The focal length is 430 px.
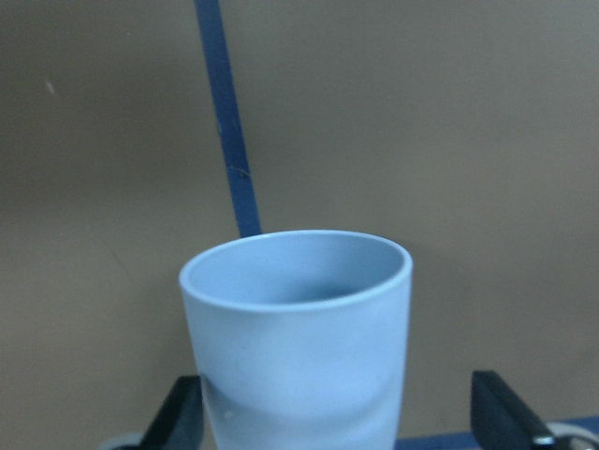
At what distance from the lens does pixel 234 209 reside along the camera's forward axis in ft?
0.63

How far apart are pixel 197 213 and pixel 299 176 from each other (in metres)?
0.05

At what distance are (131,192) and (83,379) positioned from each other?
9.4cm

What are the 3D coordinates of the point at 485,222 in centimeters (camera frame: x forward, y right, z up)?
(18.9, 8.0, 0.2)

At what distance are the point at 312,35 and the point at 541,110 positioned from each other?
0.10 metres

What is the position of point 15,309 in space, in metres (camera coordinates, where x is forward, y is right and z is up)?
(0.204, -0.135, -0.039)

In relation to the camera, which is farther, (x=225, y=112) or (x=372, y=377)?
(x=225, y=112)

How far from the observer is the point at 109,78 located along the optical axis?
186 mm

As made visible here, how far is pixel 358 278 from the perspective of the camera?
180mm

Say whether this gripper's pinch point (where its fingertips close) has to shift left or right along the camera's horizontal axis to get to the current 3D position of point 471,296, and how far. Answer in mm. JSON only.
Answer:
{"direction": "right", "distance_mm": 64}

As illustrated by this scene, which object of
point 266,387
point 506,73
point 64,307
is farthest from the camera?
point 64,307

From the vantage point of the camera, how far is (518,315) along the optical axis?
195mm

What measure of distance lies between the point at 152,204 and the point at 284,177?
0.06 metres

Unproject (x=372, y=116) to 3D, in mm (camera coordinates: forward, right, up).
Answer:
(184, 30, 47)

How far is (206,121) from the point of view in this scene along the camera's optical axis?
0.19 meters

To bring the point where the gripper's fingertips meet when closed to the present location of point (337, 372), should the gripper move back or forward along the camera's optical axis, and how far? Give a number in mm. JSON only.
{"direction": "back", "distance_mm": 34}

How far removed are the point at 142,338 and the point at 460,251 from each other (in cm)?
15.1

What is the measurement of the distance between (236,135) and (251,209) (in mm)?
33

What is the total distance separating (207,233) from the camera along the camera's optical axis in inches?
7.68

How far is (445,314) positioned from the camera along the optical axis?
0.20 m

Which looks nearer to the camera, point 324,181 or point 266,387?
point 266,387

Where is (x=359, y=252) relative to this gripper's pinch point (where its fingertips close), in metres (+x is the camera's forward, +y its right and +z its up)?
(0.021, 0.012, 0.047)

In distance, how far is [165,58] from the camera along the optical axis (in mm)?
184

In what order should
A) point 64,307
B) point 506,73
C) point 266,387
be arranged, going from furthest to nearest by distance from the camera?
point 64,307
point 506,73
point 266,387

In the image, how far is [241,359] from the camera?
0.13m

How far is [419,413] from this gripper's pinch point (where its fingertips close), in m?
0.07

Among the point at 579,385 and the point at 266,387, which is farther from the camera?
the point at 579,385
